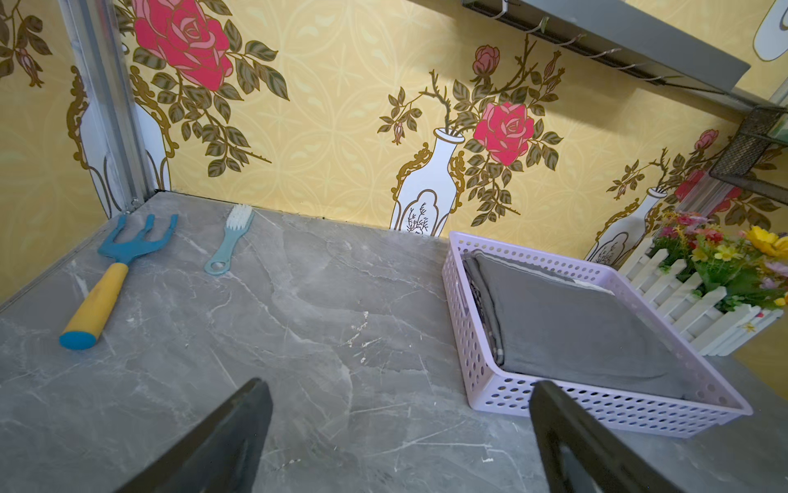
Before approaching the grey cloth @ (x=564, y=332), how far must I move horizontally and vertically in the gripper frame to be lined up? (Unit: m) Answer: right by 0.223 meters, then down by 0.180 meters
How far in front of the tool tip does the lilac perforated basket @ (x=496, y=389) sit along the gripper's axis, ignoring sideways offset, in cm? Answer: 13.0 centimeters
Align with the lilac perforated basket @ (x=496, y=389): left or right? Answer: right
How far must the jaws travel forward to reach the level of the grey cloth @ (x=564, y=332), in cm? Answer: 21.0 centimeters
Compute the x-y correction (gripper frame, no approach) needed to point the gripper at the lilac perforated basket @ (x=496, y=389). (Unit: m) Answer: right by 0.106 meters, then down by 0.176 meters
